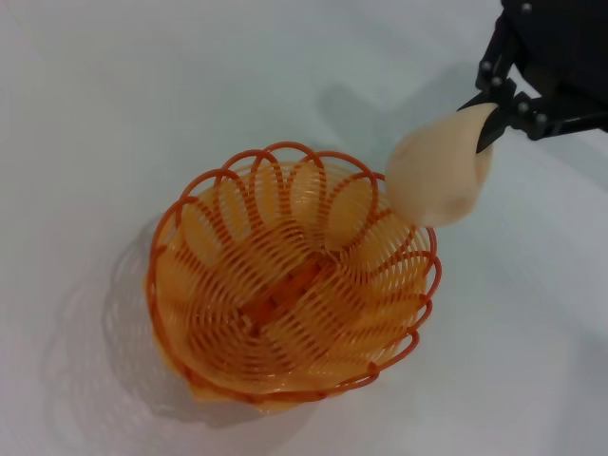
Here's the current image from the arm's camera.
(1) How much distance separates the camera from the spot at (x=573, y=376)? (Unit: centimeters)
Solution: Its depth is about 37.3 centimeters.
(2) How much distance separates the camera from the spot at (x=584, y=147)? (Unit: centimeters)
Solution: Its depth is about 56.1 centimeters.
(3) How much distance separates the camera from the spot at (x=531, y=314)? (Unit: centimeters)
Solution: Its depth is about 39.0 centimeters.
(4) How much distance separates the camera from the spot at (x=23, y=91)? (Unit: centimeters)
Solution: Its depth is about 32.3 centimeters.
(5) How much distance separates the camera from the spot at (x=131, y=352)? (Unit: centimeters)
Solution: Its depth is about 26.3 centimeters.
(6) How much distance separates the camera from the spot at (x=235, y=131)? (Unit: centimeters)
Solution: Its depth is about 37.3 centimeters.
